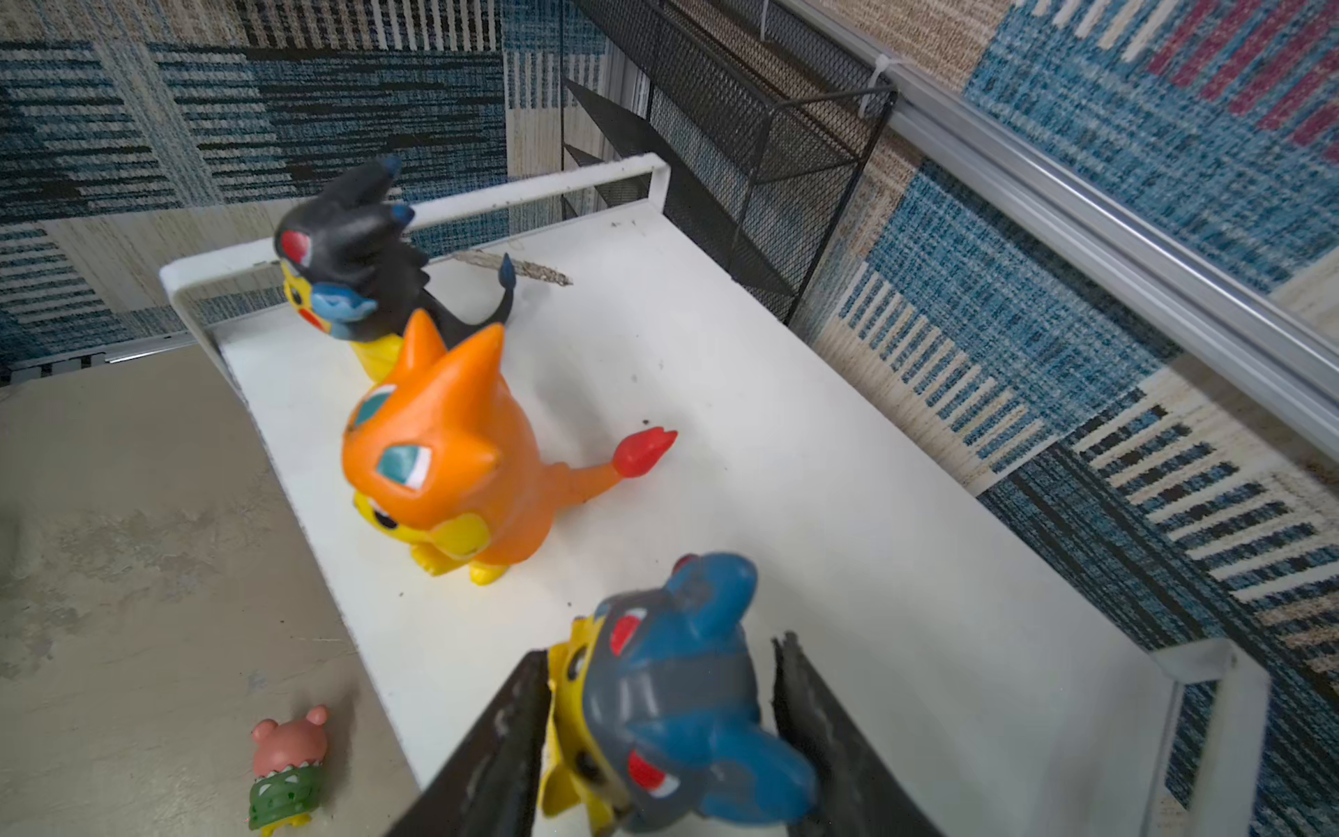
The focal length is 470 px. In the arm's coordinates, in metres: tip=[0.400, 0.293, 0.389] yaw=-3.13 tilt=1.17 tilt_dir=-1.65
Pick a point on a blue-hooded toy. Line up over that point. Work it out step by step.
Blue-hooded toy: pixel (673, 687)
Going straight down, the gripper lands at: (657, 681)
Offset right in the image ≈ -0.003 m
Offset up in the image ≈ -0.006 m
Image right, in the arm's axes = (cos(yaw), sin(yaw)) = (cos(-3.13), sin(-3.13)) = (-1.000, -0.012)
Image up, in the arm's axes = (-sin(yaw), cos(yaw)) = (0.012, -1.000)
Move = offset right × image right + offset up × image up = -0.003 × (-1.000, -0.012) + (-0.006) × (0.012, -1.000) = (0.003, 0.006) m
Goal = tip + move = (0.400, 0.293) + (0.003, 0.006) = (0.403, 0.299) m
Distance to move = √(0.003² + 0.006²) = 0.007 m
Lined up before moving (within 0.02 m)? 0.007 < 0.02, so yes
